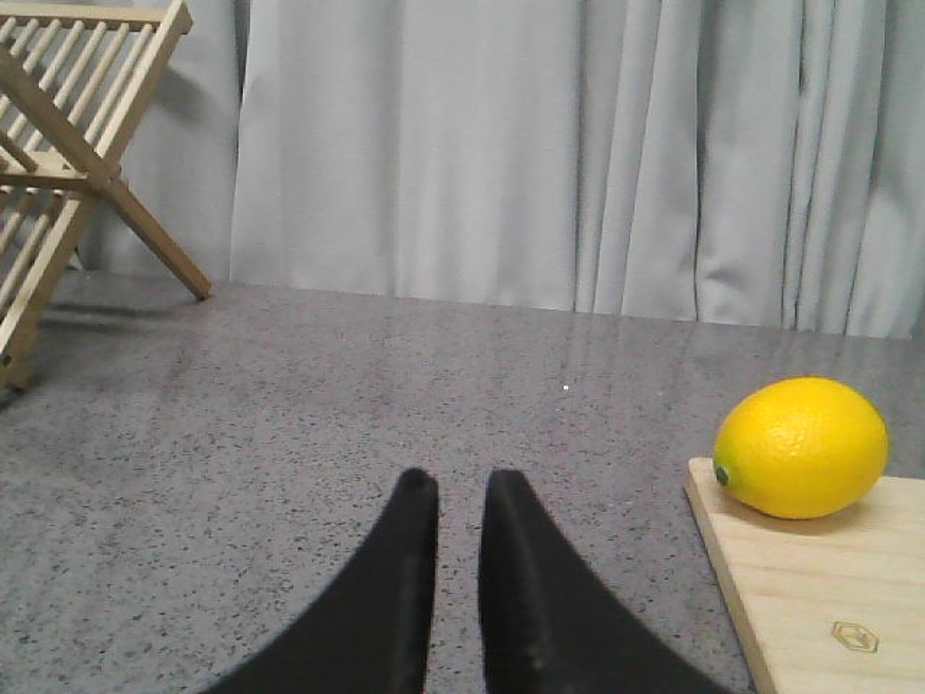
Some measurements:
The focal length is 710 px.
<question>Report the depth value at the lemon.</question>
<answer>0.334m</answer>
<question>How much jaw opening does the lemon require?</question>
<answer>0.082m</answer>
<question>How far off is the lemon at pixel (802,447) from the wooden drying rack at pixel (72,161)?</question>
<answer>0.497m</answer>
